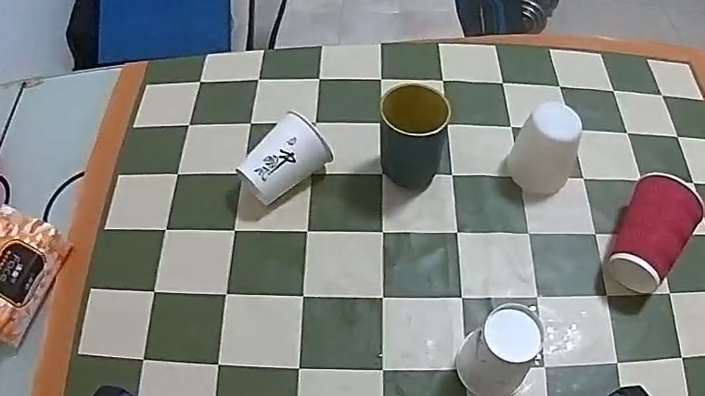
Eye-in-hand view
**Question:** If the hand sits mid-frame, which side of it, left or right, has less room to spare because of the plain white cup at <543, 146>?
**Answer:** right

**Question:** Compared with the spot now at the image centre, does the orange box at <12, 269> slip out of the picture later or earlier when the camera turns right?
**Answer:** earlier

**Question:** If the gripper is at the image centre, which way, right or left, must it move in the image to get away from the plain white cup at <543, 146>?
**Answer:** left

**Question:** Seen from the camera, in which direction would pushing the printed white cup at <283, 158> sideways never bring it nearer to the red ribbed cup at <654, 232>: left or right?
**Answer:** left

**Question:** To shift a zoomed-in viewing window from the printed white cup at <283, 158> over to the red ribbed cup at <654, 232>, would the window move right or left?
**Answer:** right

